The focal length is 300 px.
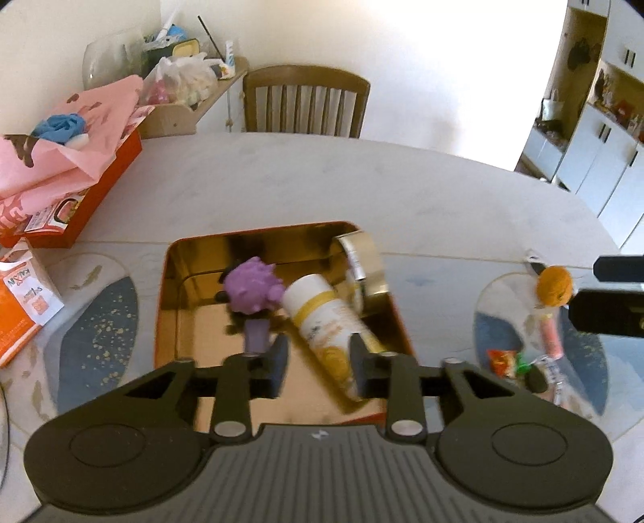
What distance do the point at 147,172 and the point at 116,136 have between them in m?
0.158

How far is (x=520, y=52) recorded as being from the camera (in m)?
0.802

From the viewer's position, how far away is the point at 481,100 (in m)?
1.018

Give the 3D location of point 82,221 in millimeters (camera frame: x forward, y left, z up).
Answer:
(342, 350, 67)

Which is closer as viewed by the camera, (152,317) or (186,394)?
(186,394)

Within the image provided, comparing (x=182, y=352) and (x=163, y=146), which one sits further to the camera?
(x=163, y=146)

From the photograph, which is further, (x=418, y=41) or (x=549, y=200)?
(x=418, y=41)

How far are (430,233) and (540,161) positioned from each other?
2.937 meters

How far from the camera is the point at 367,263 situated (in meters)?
0.230

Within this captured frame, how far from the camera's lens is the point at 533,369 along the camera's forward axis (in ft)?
0.806

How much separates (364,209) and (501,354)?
0.848 feet

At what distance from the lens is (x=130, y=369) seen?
0.760ft

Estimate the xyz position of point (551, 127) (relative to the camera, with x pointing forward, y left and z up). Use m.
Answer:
(2.123, -2.384, 1.428)

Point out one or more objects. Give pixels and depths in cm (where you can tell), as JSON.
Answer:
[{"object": "gold-rimmed round container", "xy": [362, 265], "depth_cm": 22.9}, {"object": "orange-and-white packet", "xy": [24, 297]}, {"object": "gold-lined red tin", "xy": [176, 281], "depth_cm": 26.7}, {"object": "white-and-yellow bottle", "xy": [328, 322], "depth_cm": 22.6}]

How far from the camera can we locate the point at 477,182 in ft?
1.645

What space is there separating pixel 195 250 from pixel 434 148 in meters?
1.258

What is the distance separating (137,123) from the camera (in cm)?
34.5

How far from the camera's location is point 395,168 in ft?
1.617
